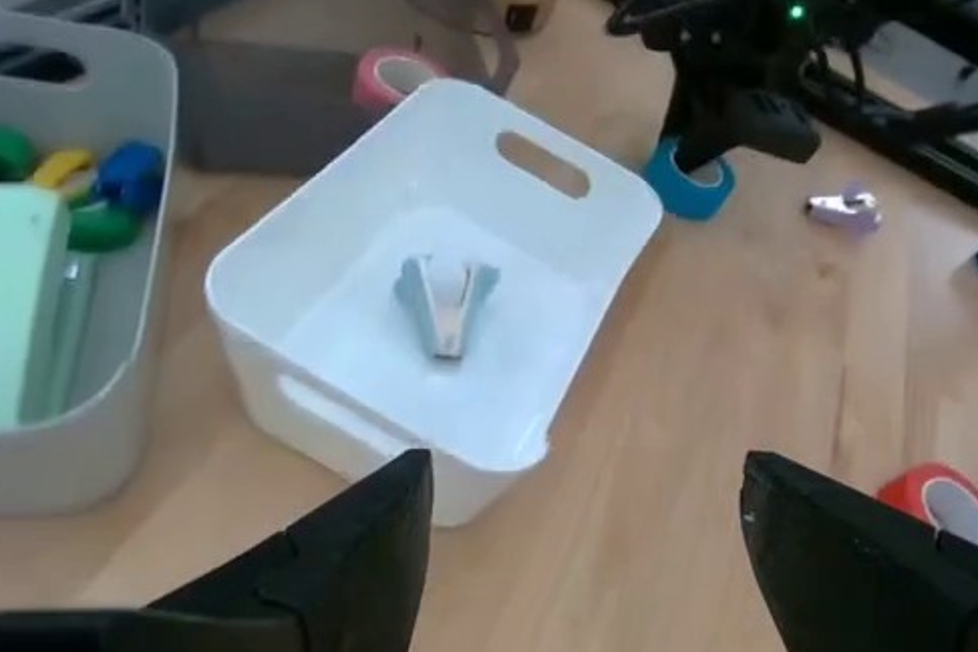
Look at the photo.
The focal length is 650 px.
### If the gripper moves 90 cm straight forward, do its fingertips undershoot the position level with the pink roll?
No

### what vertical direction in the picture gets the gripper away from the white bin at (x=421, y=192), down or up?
down

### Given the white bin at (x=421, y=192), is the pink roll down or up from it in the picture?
up

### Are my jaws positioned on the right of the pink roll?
Yes

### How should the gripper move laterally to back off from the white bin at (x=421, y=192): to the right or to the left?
right

